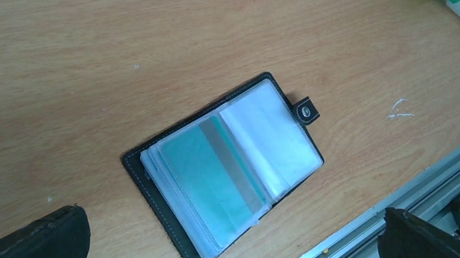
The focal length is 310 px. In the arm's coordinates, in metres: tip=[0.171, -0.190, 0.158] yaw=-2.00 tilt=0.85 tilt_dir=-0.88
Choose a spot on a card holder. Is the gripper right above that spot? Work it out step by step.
Card holder: pixel (215, 172)
Where the gripper would land: (144, 214)
Offset right in the image ≈ 0.050 m
Offset up in the image ≈ 0.032 m
Image right, in the arm's axes = (cos(yaw), sin(yaw)) = (cos(-2.00), sin(-2.00)) = (-0.416, -0.909)
Image up, in the arm's axes = (-sin(yaw), cos(yaw)) = (0.909, -0.416)
Move = offset right × image right + offset up × image up = 0.050 × (-0.416, -0.909) + 0.032 × (0.909, -0.416) = (0.008, -0.059) m
New position = tip + move = (0.171, -0.190) + (0.008, -0.059) = (0.179, -0.249) m
Length of the move = √(0.008² + (-0.059)²) = 0.060 m
Lined up (within 0.02 m)? 0.060 ≥ 0.02, so no
